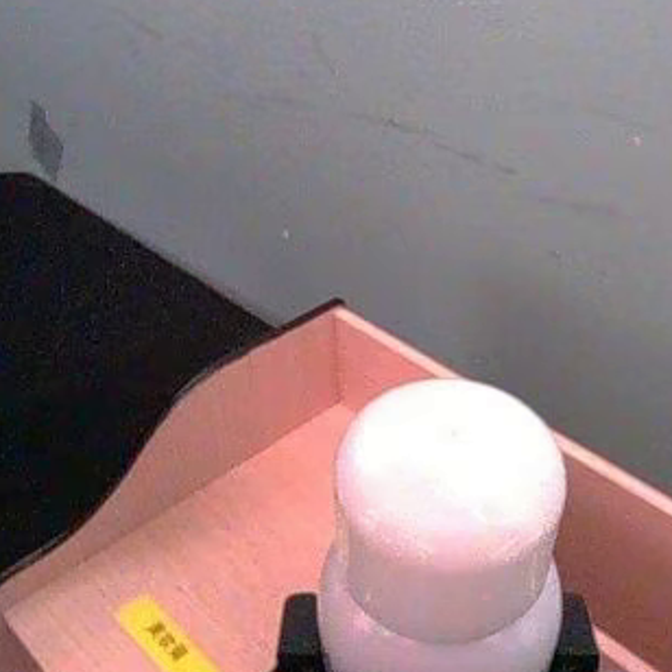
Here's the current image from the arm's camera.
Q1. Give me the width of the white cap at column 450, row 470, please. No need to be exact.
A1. 3 centimetres.

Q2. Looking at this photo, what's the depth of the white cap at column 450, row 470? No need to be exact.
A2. 12 centimetres.

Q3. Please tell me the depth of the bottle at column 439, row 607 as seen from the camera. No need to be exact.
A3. 12 centimetres.

